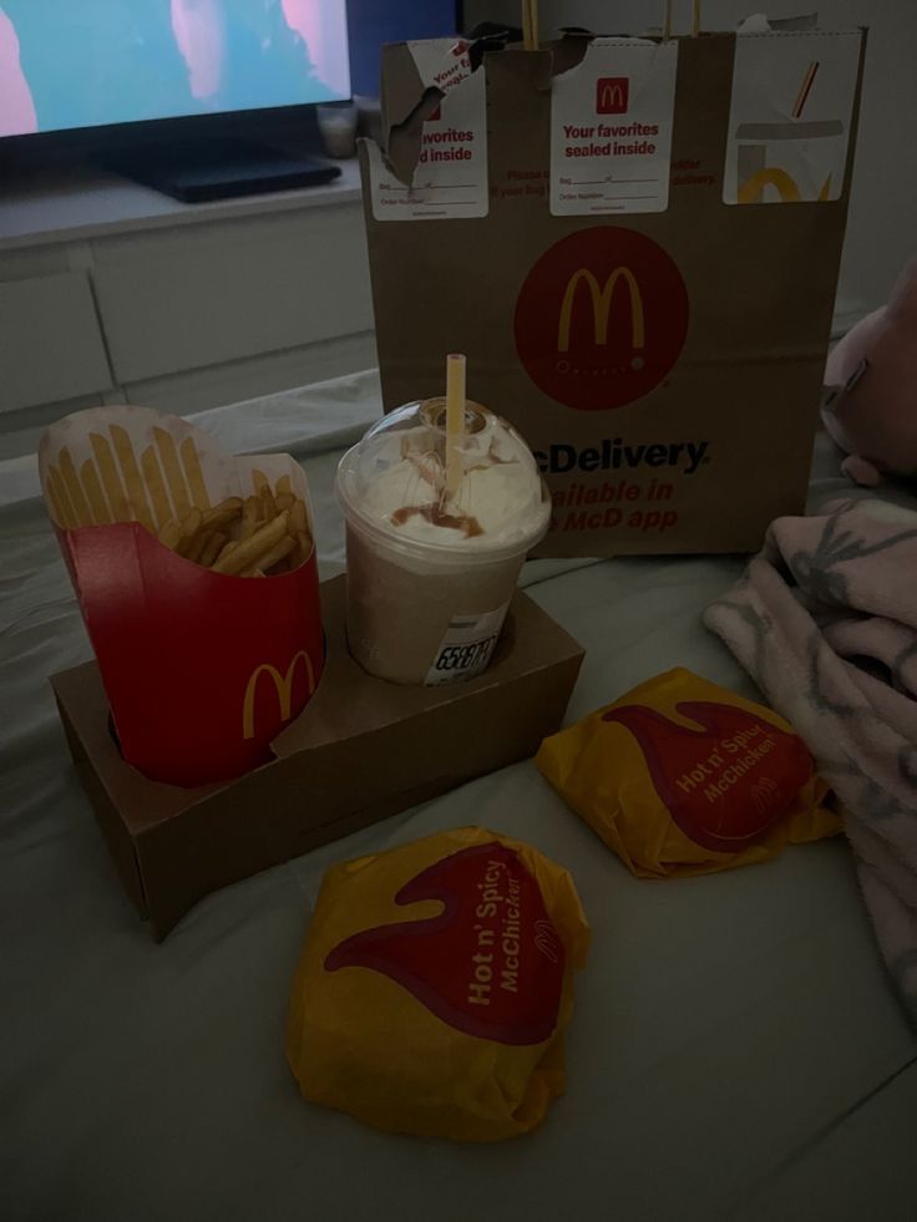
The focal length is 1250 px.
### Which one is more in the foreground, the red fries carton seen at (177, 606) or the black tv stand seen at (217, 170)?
That would be the red fries carton.

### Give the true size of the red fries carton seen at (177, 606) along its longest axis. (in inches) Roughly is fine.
around 6 in

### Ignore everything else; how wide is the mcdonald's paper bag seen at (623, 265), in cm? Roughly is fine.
29 cm, roughly.

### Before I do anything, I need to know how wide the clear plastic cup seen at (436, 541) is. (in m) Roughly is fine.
About 0.08 m, judging by the image.

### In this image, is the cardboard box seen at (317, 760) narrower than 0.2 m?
yep

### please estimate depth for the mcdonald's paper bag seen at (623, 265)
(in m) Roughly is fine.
Roughly 0.68 m.

